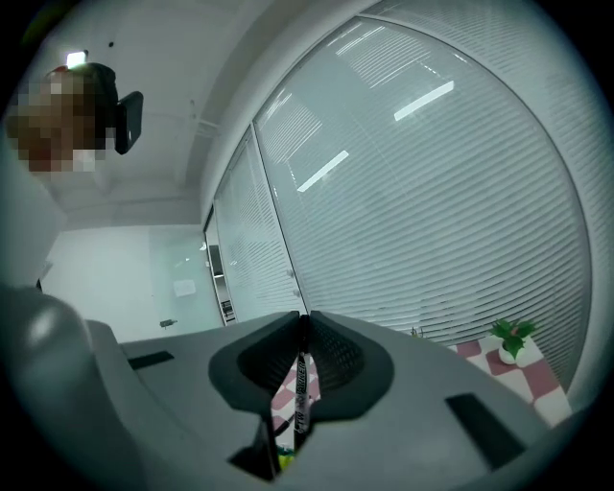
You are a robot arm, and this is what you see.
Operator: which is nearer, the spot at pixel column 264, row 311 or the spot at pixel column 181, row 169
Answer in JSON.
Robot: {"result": "spot at pixel column 264, row 311"}
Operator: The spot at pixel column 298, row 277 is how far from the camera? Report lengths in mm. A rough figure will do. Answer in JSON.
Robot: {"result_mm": 673}
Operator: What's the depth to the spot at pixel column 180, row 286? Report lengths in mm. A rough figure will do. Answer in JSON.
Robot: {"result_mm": 1644}
